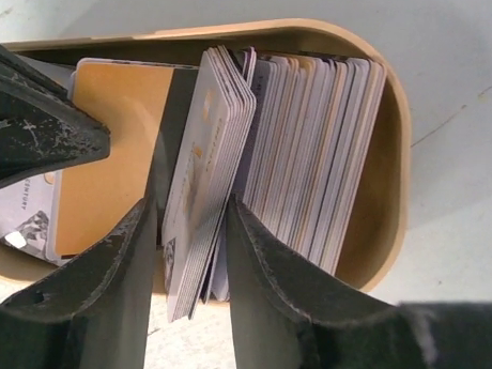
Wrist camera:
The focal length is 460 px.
Query: Straight-line distance, gripper fingertips to the tan tray at [374, 235] (metres)? Use a full sentence.
Result: The distance separating the tan tray at [374, 235] from the fingertips is 0.063 m.
